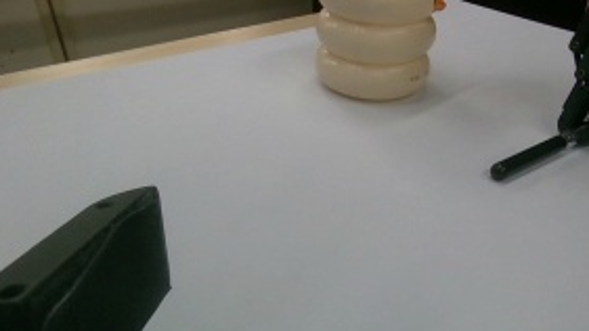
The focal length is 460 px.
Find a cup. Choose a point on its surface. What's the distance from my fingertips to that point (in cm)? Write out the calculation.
Where the fingertips would meet: at (376, 202), depth ≈ 11.4 cm
Cup: at (376, 26), depth ≈ 35.1 cm
Ahead = object depth - fingertip depth = 35.1 - 11.4 = 23.7 cm
Right of the fingertips ≈ 2.0 cm
Down from the fingertips ≈ -12.0 cm
Total distance = sqrt(ahead^2 + right^2 + down^2) = sqrt(23.7^2 + 2.0^2 + (-12.0)^2) = 26.6 cm
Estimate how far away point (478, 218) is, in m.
0.266
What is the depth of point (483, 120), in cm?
36.9
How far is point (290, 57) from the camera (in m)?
0.465
